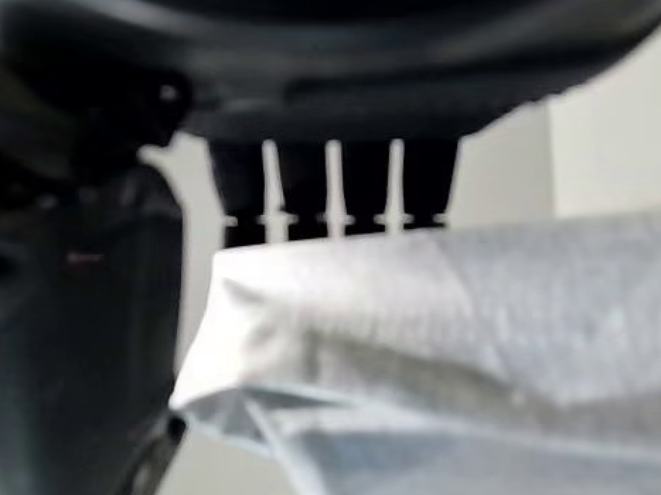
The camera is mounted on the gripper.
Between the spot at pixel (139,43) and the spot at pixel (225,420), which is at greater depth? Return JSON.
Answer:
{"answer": "spot at pixel (225,420)"}
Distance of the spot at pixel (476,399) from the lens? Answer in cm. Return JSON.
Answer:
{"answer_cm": 6.9}
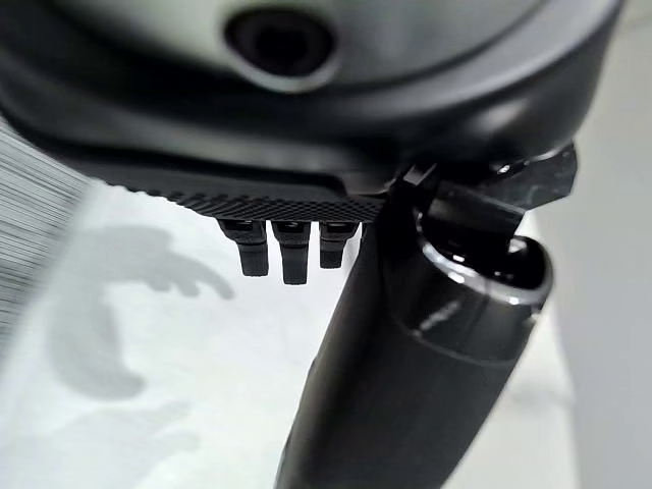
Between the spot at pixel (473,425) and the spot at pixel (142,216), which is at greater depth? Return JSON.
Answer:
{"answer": "spot at pixel (142,216)"}
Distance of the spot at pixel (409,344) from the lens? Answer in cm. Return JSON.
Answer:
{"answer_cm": 6.4}
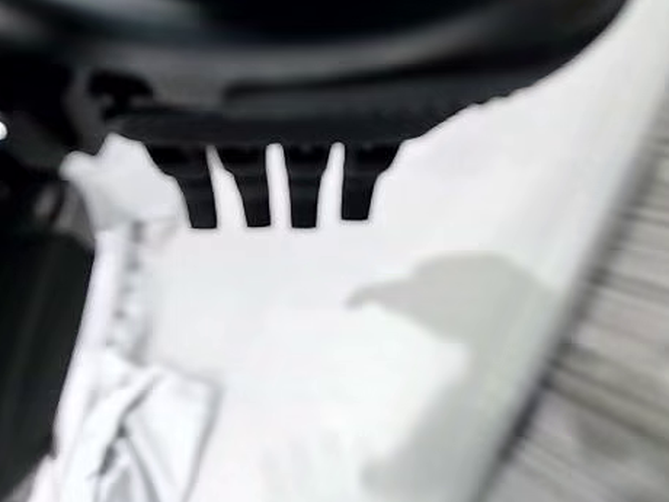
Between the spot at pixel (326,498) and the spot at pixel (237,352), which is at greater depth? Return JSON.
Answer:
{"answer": "spot at pixel (237,352)"}
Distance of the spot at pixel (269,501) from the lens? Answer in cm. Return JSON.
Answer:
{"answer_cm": 32.3}
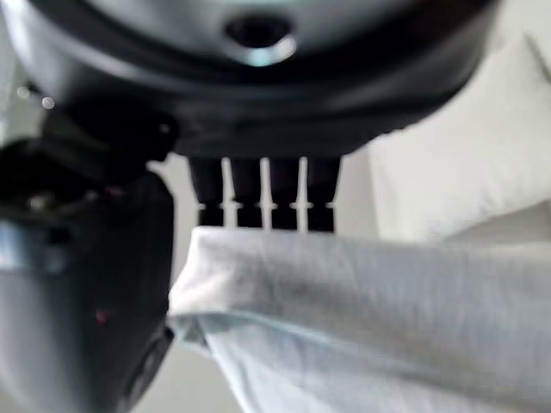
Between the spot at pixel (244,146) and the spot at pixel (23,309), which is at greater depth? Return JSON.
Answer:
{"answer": "spot at pixel (244,146)"}
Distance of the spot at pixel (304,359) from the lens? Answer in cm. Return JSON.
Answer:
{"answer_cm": 8.2}
